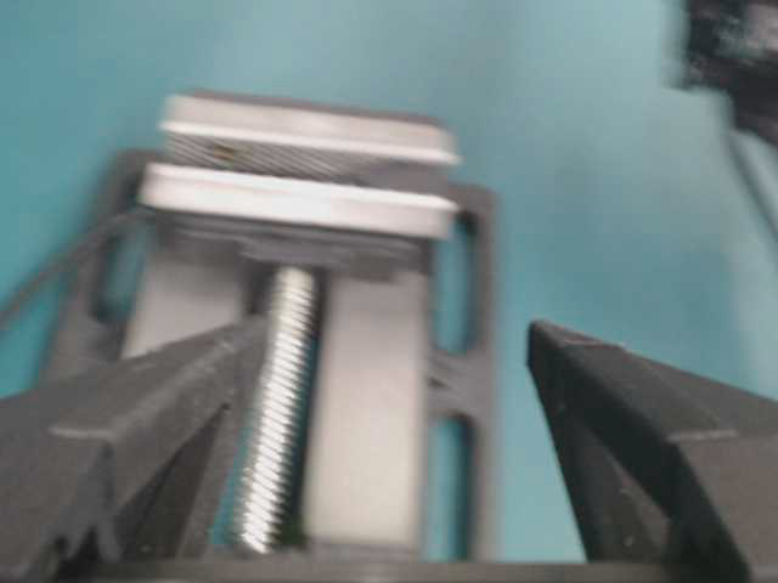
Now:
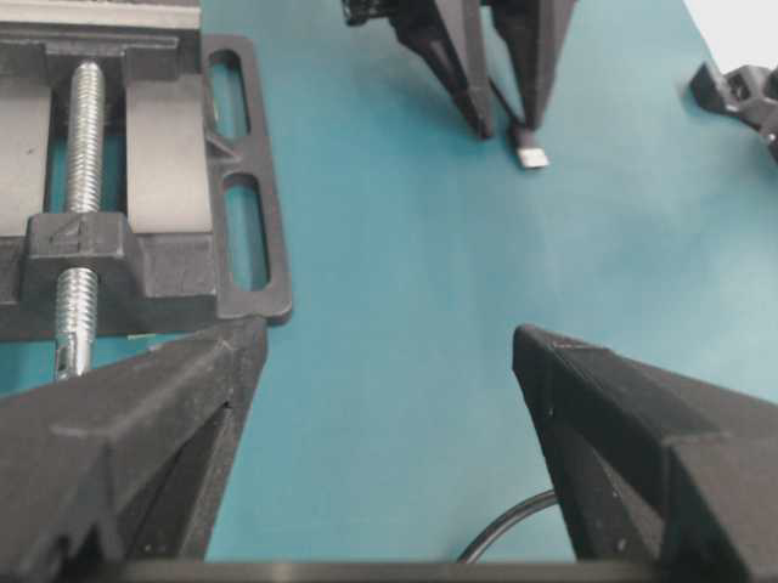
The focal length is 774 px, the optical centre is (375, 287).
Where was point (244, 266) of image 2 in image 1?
[445, 546]
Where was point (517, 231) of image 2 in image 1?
out of view
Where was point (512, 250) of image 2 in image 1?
out of view
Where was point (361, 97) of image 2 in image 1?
[618, 285]
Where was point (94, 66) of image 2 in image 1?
[297, 273]
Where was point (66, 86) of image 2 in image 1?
[260, 284]
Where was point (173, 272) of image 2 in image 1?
out of view
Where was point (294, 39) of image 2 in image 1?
[542, 186]
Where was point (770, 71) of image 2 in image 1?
out of view
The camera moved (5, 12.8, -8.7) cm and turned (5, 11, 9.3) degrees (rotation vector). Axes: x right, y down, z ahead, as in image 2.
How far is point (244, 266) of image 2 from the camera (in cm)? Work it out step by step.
Match in image 1: (445, 546)
Lens distortion: small
Without the rotation = (445, 546) rotated by (-5, -11, -9.3) degrees = (344, 619)
Disparity in y = 619 − 266 = 353 px
Pixels from centre = 619 − 287 = 332 px
Depth = (focal length × move down − pixels from centre × move ahead) / disparity = (774 × 12.8 − 332 × (-8.7)) / 353 = (9907.2 − (-2888.4)) / 353 = 12795.6 / 353 = 36.2 cm
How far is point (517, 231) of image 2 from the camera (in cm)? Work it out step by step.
Match in image 1: out of view, so can't triangulate
Depth ≈ 41.1 cm
